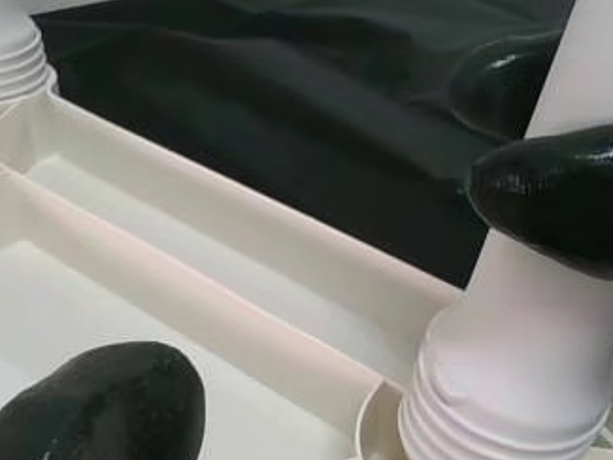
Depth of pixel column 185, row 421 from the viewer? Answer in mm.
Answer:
It's about 96 millimeters away.
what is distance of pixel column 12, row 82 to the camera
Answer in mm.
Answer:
Somewhere near 363 millimeters.
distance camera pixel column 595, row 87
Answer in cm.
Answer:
It's about 14.7 centimeters away.
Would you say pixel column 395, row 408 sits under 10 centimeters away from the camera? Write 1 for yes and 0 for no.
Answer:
0
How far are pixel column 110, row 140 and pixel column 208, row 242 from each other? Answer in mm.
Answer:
Close to 67 millimeters.
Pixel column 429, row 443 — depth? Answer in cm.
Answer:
20.1 centimeters.
